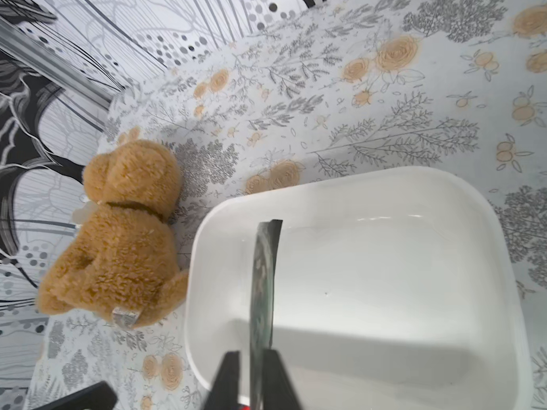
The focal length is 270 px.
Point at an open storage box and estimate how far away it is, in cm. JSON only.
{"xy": [388, 288], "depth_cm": 22.8}
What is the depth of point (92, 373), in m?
0.413
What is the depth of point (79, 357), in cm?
44.1
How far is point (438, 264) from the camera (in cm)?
21.4
